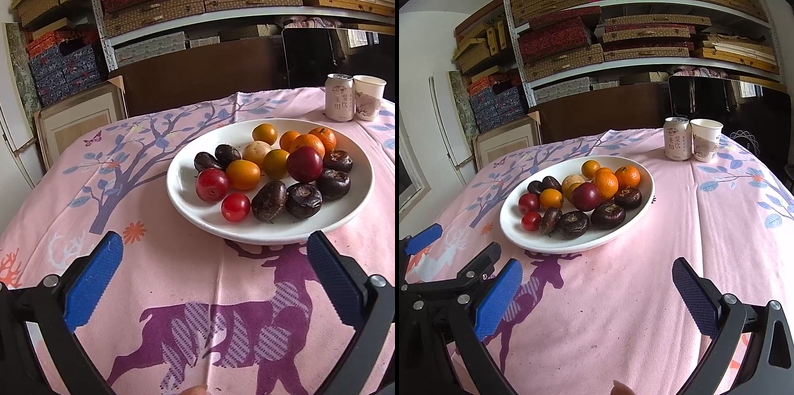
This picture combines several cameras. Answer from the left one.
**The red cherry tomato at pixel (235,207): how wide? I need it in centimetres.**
2.9 cm

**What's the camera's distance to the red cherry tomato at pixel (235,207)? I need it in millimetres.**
I'd estimate 216 mm.

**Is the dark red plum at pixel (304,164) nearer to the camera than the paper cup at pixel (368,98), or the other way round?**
The dark red plum is nearer.

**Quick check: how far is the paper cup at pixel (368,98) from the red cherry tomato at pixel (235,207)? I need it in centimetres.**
Looks like 36.0 cm.

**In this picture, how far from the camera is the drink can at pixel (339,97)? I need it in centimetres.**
Its depth is about 37.3 cm.

